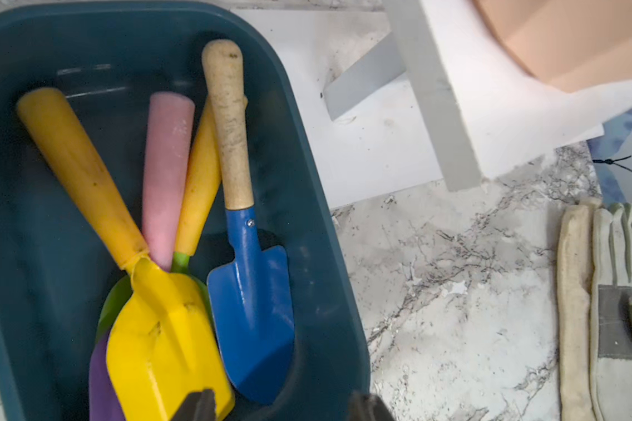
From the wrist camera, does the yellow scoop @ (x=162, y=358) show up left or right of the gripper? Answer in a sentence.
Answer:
Relative to the end effector, the yellow scoop @ (x=162, y=358) falls on the left.
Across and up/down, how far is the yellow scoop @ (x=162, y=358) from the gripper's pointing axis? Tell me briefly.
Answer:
You'd move 6.1 centimeters to the left and 6.7 centimeters down.
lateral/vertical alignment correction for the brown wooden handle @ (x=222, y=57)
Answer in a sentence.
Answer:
In the plane at right angles to the fingers, the tool must move to align with the brown wooden handle @ (x=222, y=57) by 3.1 centimeters to the left and 6.1 centimeters up.
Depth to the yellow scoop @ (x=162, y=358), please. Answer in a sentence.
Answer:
Seen from the camera, the yellow scoop @ (x=162, y=358) lies at a depth of 19.2 centimeters.
